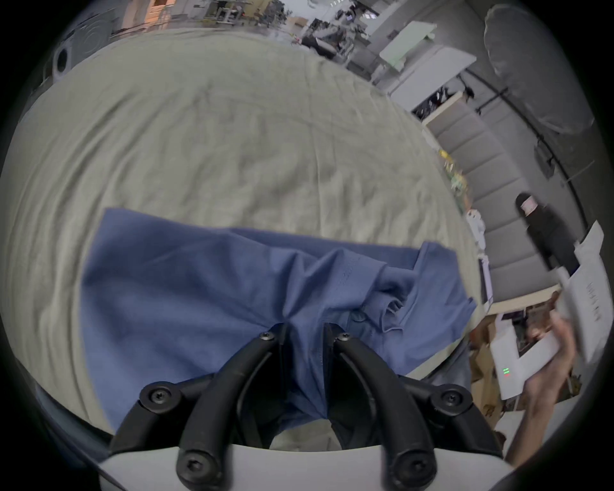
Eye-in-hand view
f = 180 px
Is it the case that the point at (x=450, y=212) lies farther from the camera than the point at (x=341, y=190)? True or false? true
Is it the case that the point at (x=388, y=122) lies farther from the camera than the point at (x=433, y=161)? True or false? false
Is it the case that the point at (x=209, y=336) lies farther from the camera than the point at (x=230, y=234)? True or false? false
camera to the point at (x=215, y=234) distance pls From the lens, the point at (x=215, y=234) is about 11.7 cm away.
If you measured straight from the point at (x=450, y=212) to the point at (x=230, y=234) with a ruler, what would you get? The 3D distance between the point at (x=450, y=212) and the point at (x=230, y=234) comes to 56.5 cm.
The point at (x=341, y=190) and the point at (x=209, y=336): distance? The point at (x=341, y=190) and the point at (x=209, y=336) sit about 19.6 cm from each other.
The point at (x=215, y=234) is how far from the point at (x=433, y=161)? The estimated distance from the point at (x=215, y=234) to the point at (x=433, y=161) is 74.5 cm.
